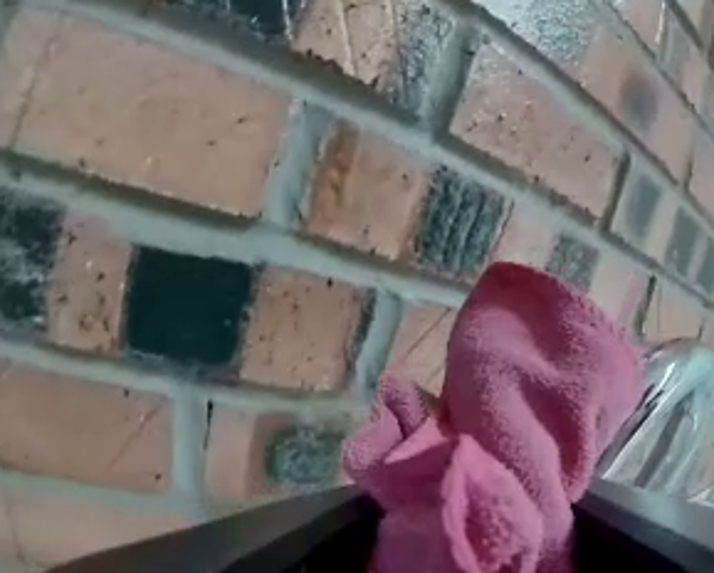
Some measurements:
Input: Tell me how far it is between the pink cloth at pixel [500, 470] and the point at [473, 43]. No need to be exact. Write numbers in words.
Output: sixteen centimetres
Input: Need depth of the pink cloth at pixel [500, 470] from the camera. No need to be exact. Write numbers in words.
Output: six centimetres
Input: Which one's nearer, the point at [478, 482] or the point at [455, 151]?
Output: the point at [478, 482]
Input: Depth check: which is nearer the camera, the point at [423, 327] or the point at [196, 287]?
Output: the point at [196, 287]
Input: Report the depth value at the point at [483, 161]. No need to be exact. Write numbers in words.
Output: sixteen centimetres
